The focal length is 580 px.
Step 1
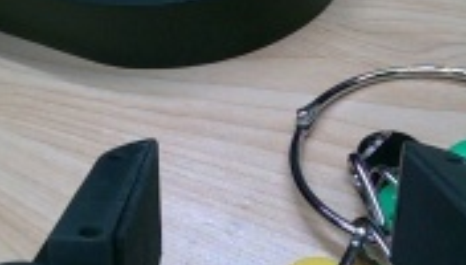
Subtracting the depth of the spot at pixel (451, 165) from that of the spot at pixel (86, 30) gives 5.6 inches.
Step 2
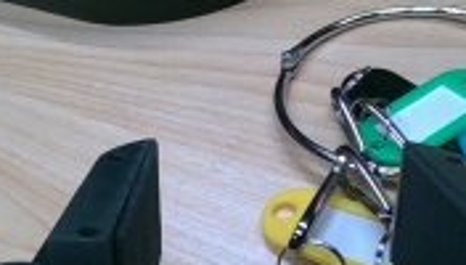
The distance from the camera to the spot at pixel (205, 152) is 7.3 inches.
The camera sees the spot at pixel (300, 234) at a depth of 5.4 inches.
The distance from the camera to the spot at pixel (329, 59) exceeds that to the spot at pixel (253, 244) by 2.0 inches.
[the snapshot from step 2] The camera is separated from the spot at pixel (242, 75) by 8.2 inches.
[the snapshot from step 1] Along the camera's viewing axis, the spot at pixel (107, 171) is 3.6 inches out.
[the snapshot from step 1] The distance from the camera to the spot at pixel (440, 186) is 3.4 inches.
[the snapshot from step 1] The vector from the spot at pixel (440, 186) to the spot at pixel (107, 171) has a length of 2.0 inches.
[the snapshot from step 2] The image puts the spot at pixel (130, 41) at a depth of 9.3 inches.
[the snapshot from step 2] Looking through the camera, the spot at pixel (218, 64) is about 8.5 inches away.
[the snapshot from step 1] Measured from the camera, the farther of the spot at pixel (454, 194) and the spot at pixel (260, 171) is the spot at pixel (260, 171).
